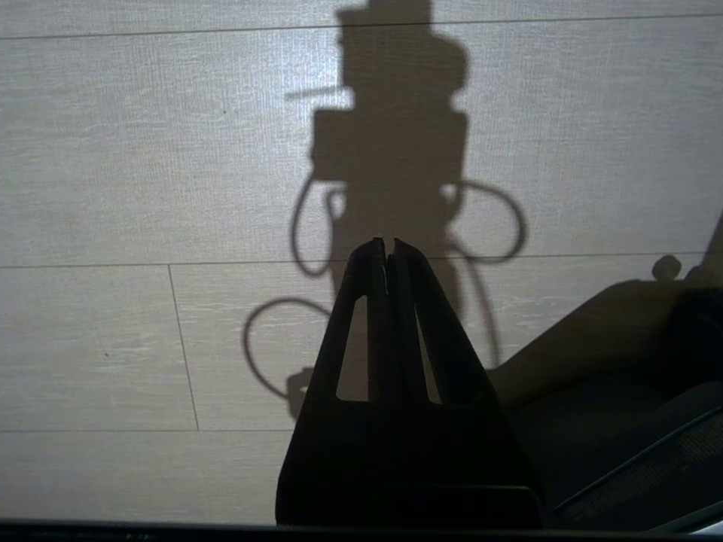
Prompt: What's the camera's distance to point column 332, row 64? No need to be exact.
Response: Around 40 centimeters.

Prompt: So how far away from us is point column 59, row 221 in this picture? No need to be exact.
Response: Depth: 44 centimeters.

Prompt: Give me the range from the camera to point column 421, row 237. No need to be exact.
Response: About 45 centimeters.

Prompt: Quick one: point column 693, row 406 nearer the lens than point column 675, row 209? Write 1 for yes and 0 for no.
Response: 1

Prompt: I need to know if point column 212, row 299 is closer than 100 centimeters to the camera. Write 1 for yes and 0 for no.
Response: 1

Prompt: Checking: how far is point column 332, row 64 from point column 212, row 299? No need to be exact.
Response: They're about 24 centimeters apart.

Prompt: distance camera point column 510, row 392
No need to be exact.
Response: 52 centimeters, roughly.

